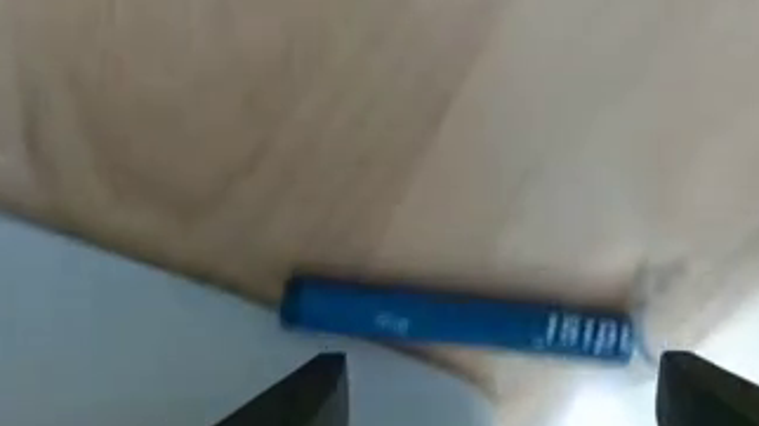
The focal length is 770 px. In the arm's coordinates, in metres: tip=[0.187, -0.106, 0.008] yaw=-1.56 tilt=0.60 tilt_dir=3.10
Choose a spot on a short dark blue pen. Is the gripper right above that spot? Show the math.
Short dark blue pen: pixel (460, 321)
Spot straight below the gripper: (506, 338)
Gap right in the picture ≈ -0.007 m
Gap up in the picture ≈ 0.003 m
Picture right, in the arm's axes = (cos(yaw), sin(yaw)) = (cos(-1.56), sin(-1.56)) = (0.011, -1.000)
Picture up, in the arm's axes = (-sin(yaw), cos(yaw)) = (1.000, 0.011)
Move = gap right × picture right + gap up × picture up = -0.007 × (0.011, -1.000) + 0.003 × (1.000, 0.011) = (0.003, 0.007) m
New position = tip + move = (0.187, -0.106) + (0.003, 0.007) = (0.190, -0.099) m
Distance to move = √(0.003² + 0.007²) = 0.008 m
Lined up (within 0.02 m)? 0.008 < 0.02, so yes
